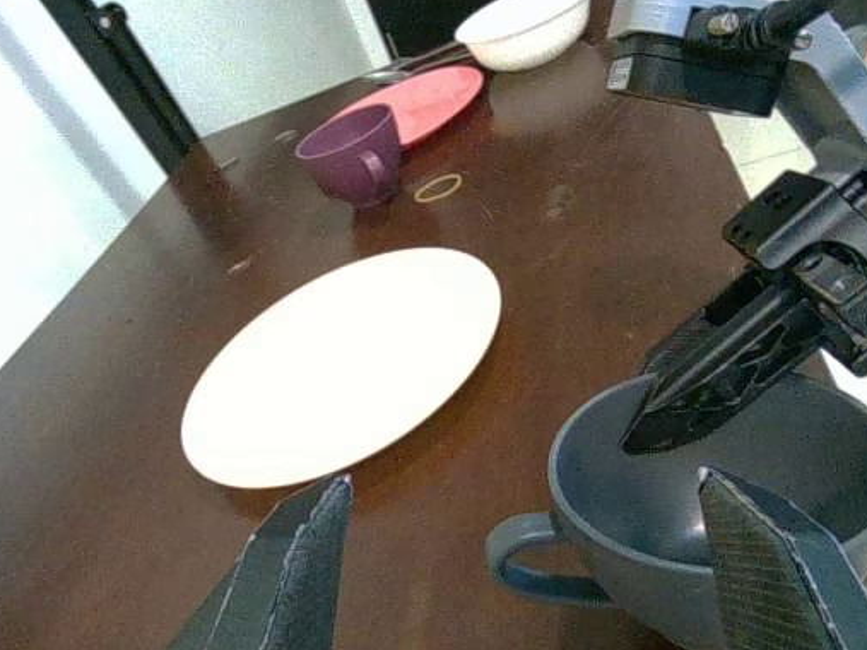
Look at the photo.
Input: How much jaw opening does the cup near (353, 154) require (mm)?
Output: Approx. 76mm.
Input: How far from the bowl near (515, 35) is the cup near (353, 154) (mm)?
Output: Approx. 251mm.
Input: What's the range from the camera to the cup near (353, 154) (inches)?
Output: Approx. 22.4in.
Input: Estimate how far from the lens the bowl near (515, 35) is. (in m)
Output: Approx. 0.696m.
